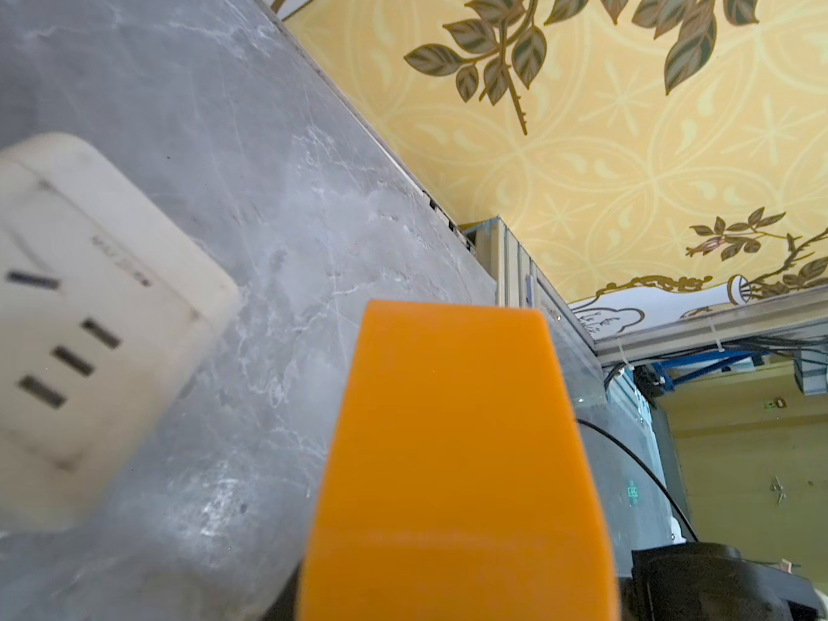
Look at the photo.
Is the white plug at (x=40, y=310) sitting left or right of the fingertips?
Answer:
Left.
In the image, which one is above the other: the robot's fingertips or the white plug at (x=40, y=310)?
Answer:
The white plug at (x=40, y=310).
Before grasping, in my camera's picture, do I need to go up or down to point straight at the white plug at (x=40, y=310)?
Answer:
Up.
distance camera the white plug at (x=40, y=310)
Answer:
76mm.
